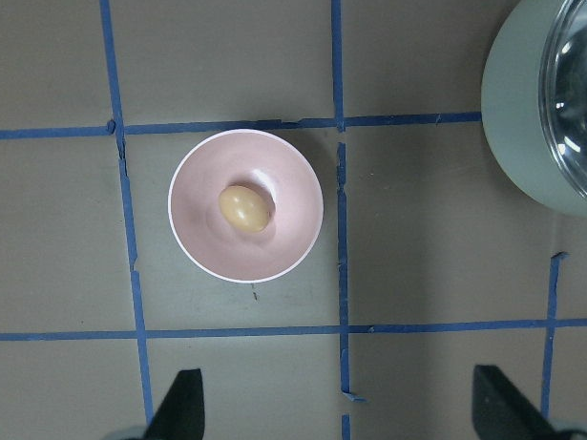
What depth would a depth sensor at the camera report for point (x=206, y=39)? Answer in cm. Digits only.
46.2

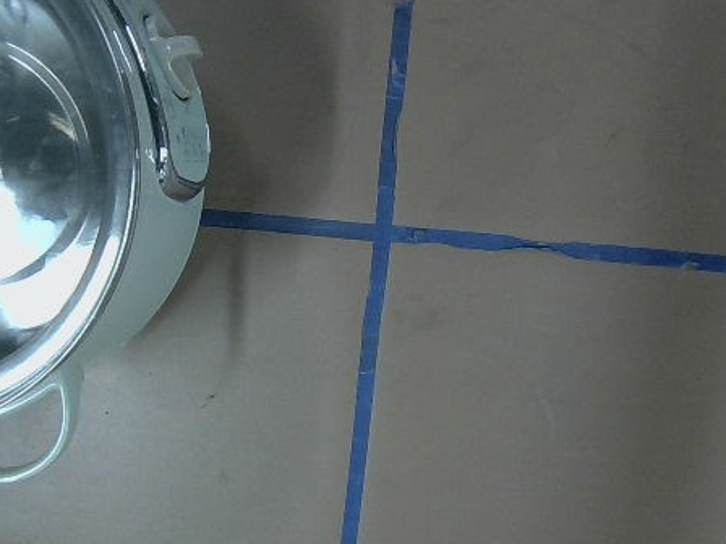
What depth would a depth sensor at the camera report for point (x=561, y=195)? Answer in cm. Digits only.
43.5

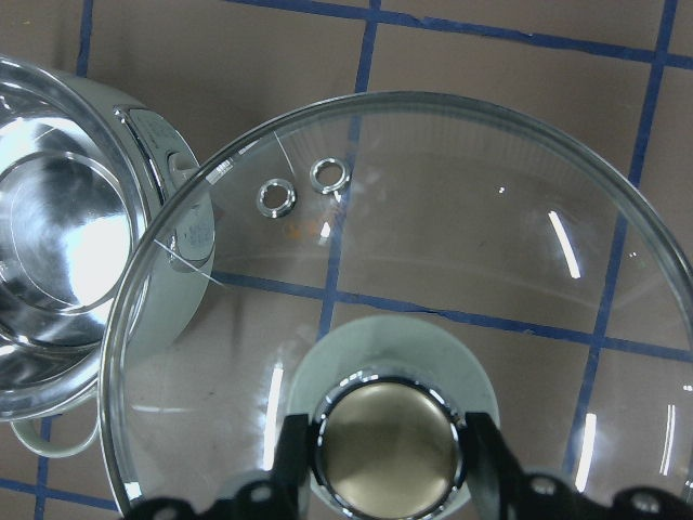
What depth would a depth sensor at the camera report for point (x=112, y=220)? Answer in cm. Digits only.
40.1

